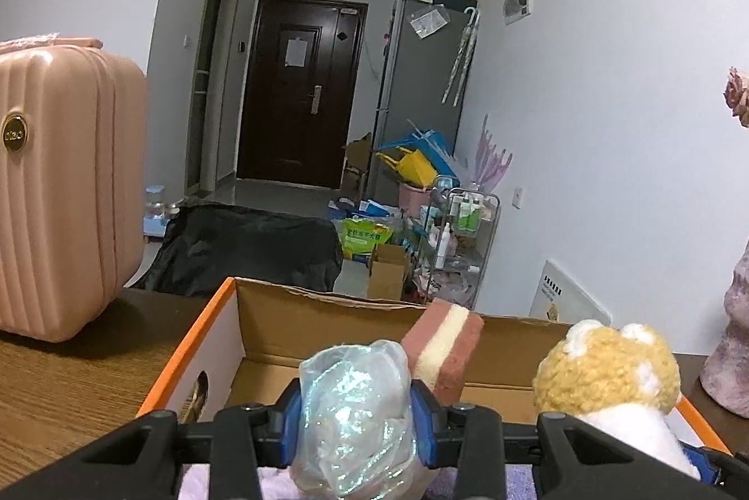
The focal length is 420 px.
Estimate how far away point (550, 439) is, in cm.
8.4
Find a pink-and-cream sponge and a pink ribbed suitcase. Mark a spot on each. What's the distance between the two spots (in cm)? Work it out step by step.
Pink-and-cream sponge: at (442, 349), depth ≈ 19.4 cm
Pink ribbed suitcase: at (23, 182), depth ≈ 21.3 cm
Offset in the image plane ≈ 29.3 cm
Depth offset = 21.3 - 19.4 = 1.9 cm
Straight-line distance = √(offset in the image plane² + depth offset²) = √(29.3² + 1.9²) = 29.4 cm
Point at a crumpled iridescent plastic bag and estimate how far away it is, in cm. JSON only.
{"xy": [353, 416], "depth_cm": 12.5}
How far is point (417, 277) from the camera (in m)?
2.180
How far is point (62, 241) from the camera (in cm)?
24.3
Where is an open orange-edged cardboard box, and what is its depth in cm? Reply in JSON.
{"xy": [195, 343], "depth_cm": 22.1}
